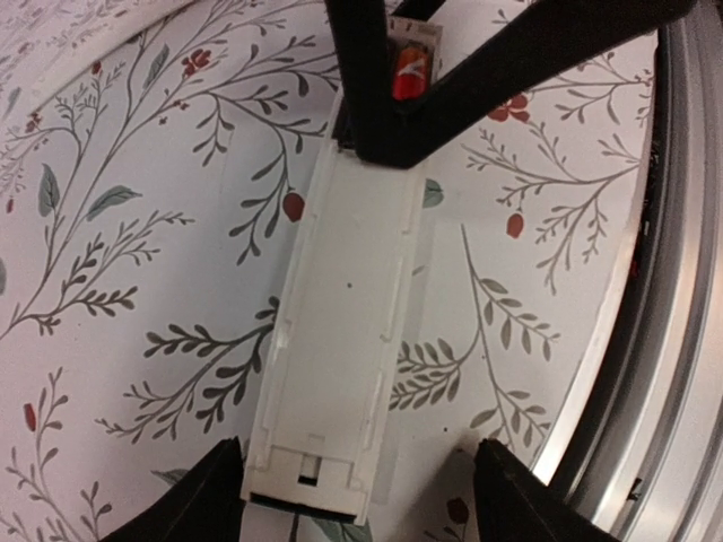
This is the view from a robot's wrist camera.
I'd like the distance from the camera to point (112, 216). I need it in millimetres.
approximately 124 millimetres

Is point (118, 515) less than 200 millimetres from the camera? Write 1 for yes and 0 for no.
1

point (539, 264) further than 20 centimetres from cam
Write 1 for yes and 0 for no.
0

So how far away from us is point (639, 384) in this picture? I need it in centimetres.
approximately 10 centimetres

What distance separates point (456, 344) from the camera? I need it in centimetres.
approximately 11 centimetres

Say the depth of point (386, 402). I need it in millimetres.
approximately 81 millimetres

